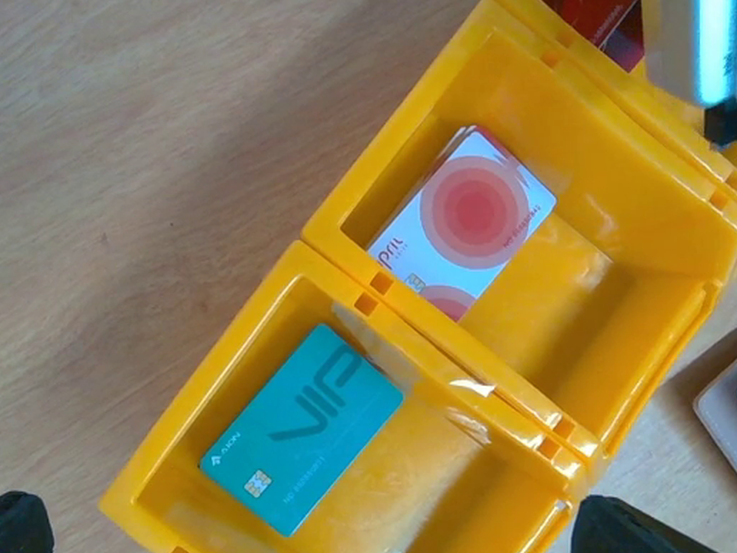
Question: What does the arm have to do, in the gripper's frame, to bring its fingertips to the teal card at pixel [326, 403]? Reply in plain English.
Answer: Move the gripper 0.006 metres right, 0.073 metres down and 0.147 metres forward.

